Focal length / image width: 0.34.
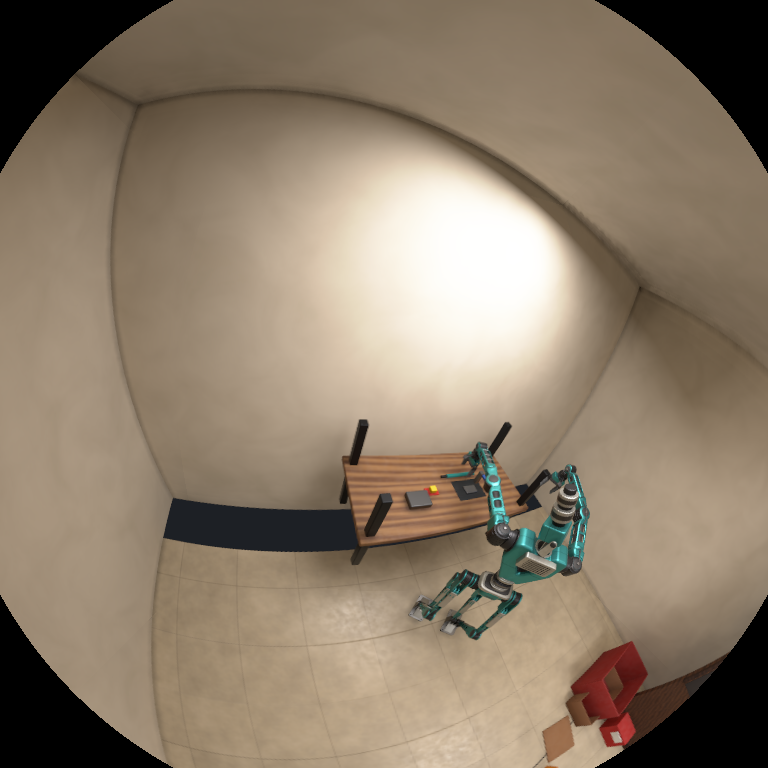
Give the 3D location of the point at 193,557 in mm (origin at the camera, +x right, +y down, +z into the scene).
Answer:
(-1403, 1278, 1284)

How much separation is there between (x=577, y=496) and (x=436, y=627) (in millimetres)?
1520

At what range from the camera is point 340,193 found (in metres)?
0.895

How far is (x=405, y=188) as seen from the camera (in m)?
0.936

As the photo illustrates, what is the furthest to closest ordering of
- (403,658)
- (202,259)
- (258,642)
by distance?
1. (403,658)
2. (258,642)
3. (202,259)

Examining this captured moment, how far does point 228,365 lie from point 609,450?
3.238 metres

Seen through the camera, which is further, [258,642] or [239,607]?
[239,607]

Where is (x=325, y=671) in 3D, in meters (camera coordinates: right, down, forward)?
(-0.367, 1.805, 0.912)

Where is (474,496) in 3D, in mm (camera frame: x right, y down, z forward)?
(581, 722, 1523)

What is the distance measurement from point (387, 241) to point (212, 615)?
245.4 cm

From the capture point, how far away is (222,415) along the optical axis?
132.8cm

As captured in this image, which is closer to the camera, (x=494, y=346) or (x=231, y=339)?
(x=231, y=339)

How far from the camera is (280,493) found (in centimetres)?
181.9

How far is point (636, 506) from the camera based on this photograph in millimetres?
1475

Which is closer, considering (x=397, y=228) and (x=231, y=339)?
(x=397, y=228)

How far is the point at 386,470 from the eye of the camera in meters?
1.565

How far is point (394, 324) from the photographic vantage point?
4.271 ft

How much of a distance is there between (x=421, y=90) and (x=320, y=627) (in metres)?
2.806

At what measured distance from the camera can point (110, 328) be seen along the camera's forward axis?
2.666 ft

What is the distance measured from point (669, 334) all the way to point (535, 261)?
1701mm

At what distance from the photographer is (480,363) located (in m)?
1.584

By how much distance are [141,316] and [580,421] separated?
12.214ft

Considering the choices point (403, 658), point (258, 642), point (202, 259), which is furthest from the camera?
point (403, 658)
